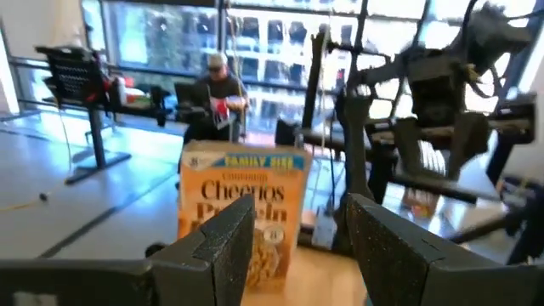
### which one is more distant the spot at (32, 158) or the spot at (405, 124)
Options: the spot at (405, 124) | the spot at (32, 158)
the spot at (32, 158)

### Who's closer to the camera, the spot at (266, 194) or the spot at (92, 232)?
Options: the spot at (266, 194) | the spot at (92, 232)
the spot at (266, 194)

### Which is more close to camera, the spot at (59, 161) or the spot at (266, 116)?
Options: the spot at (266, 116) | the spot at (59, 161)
the spot at (59, 161)

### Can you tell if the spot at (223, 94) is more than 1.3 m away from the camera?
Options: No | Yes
Yes

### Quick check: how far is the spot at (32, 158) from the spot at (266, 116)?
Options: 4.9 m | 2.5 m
2.5 m

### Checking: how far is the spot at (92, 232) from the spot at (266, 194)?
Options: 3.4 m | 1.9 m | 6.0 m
1.9 m

